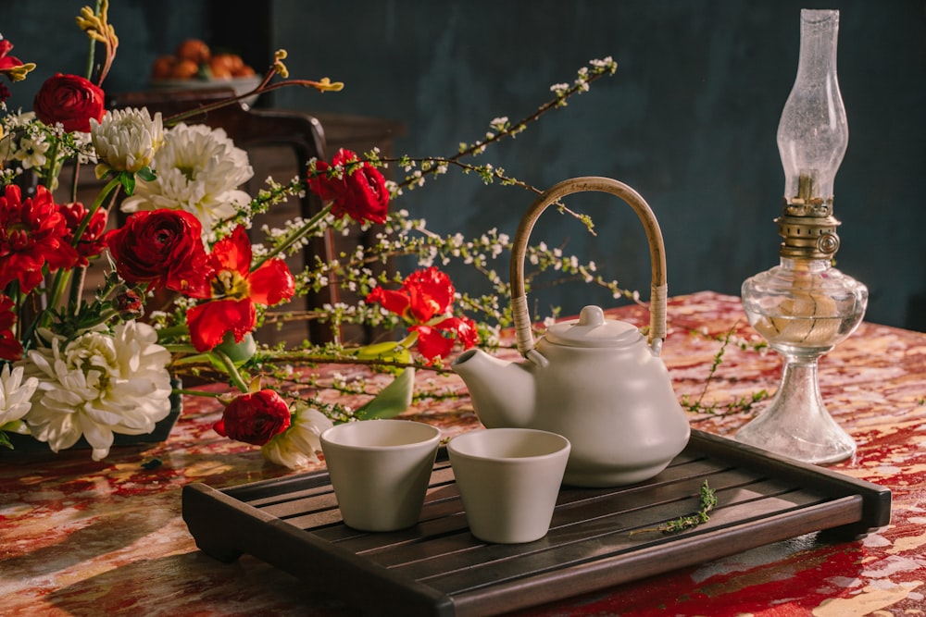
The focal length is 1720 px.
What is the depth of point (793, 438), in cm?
131.1
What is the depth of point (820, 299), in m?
1.29
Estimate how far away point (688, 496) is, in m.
1.12
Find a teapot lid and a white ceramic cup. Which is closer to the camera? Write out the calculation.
Teapot lid: pixel (594, 330), depth ≈ 114.4 cm
White ceramic cup: pixel (508, 481), depth ≈ 101.2 cm
Comparison: 101.2 < 114.4
Answer: white ceramic cup
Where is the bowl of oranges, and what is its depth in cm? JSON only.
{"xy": [203, 70], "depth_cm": 306.8}
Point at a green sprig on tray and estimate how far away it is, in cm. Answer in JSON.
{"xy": [688, 518], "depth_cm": 106.6}
